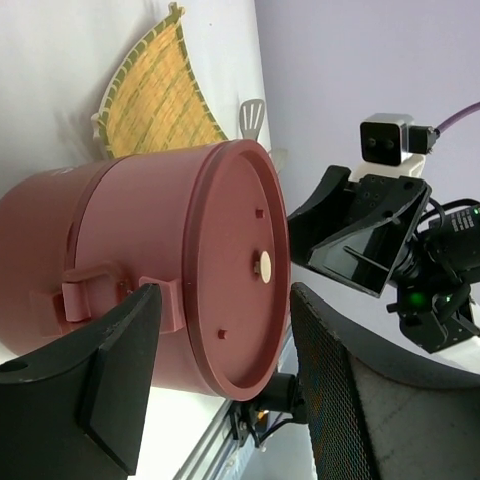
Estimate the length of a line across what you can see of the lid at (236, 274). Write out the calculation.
Real size: about 13.2 cm
Endpoints: (236, 141), (236, 398)
Apparent size = 398 - 141 = 257 px
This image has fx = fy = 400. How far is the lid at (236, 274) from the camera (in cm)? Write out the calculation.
Depth = focal length * real size / apparent size = 400 * 13.2 / 257 = 20.5 cm
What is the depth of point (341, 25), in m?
0.72
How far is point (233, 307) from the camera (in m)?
0.22
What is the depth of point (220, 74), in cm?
58.8
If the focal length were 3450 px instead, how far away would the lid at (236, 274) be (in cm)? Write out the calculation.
Depth = focal length * real size / apparent size = 3450 * 13.2 / 257 = 177.2 cm
